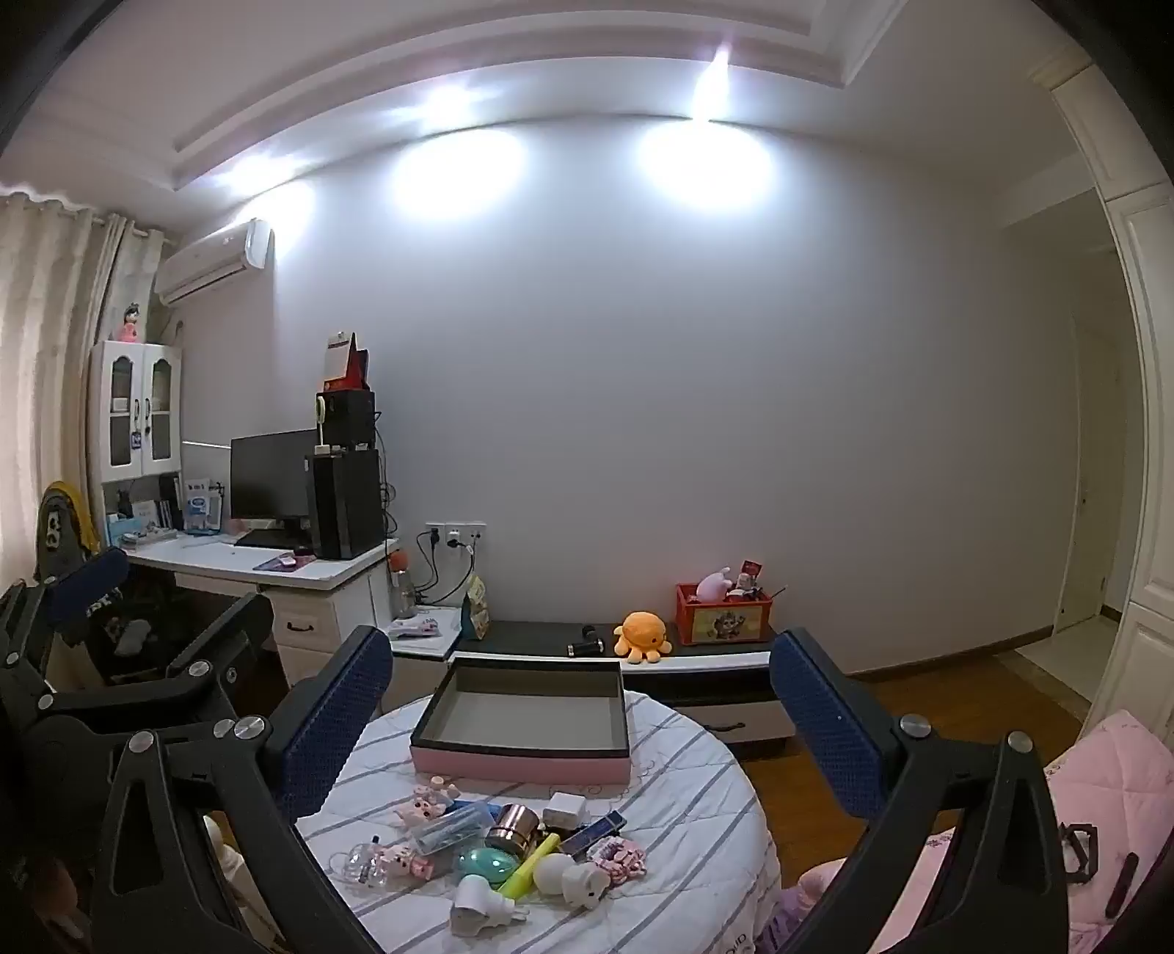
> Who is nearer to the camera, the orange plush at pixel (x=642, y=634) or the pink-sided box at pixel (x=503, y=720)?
pink-sided box
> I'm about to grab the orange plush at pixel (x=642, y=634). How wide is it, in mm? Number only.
153
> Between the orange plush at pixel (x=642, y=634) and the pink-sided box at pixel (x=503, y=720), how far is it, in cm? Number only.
86
